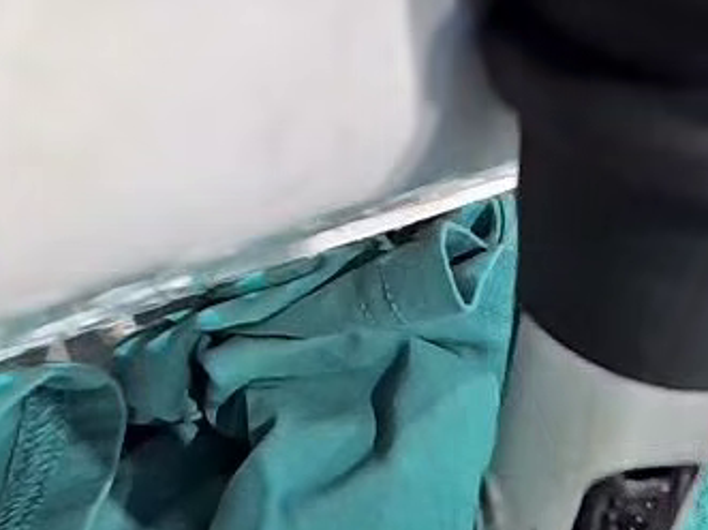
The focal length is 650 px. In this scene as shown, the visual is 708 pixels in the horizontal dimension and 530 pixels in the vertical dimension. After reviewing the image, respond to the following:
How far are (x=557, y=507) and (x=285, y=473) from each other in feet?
0.260

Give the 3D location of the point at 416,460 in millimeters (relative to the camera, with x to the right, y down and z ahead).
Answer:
(14, 45, 145)

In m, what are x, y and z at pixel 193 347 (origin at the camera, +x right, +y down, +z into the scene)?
(-0.036, 0.019, 0.158)

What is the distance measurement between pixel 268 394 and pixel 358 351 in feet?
0.074

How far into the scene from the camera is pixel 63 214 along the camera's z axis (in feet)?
0.197

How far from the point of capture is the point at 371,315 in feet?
0.508

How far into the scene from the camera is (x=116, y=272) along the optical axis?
0.065 metres

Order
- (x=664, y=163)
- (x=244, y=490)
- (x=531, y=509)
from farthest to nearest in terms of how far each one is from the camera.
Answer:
(x=244, y=490) > (x=531, y=509) > (x=664, y=163)

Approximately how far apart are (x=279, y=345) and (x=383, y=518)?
4.6 cm

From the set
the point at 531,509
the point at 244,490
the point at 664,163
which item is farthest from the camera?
the point at 244,490

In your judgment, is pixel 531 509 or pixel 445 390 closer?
pixel 531 509

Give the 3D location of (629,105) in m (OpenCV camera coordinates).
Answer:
(0.023, -0.013, 0.051)

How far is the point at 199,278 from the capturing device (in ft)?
0.246

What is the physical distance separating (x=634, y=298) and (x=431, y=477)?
3.83 inches

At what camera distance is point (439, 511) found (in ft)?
0.471

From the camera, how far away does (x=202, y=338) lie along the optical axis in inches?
6.25

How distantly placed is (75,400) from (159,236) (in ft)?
0.331

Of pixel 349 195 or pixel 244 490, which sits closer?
pixel 349 195

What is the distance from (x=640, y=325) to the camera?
61 mm

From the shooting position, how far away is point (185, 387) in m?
0.158

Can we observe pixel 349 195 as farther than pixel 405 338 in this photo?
No

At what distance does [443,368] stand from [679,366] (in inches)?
3.63

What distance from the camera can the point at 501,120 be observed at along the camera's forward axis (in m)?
0.066
